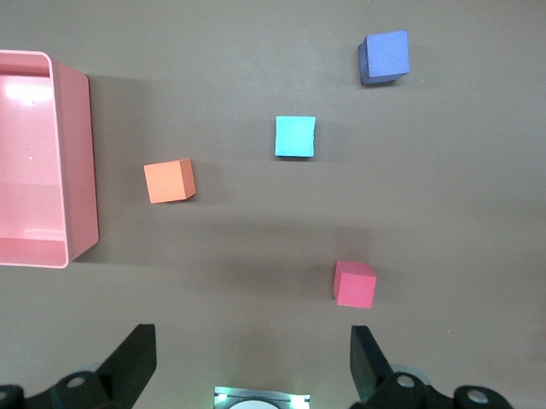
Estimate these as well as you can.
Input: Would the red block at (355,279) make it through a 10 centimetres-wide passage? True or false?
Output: True
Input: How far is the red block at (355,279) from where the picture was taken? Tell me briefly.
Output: The red block at (355,279) lies at roughly 0.551 metres from the camera.
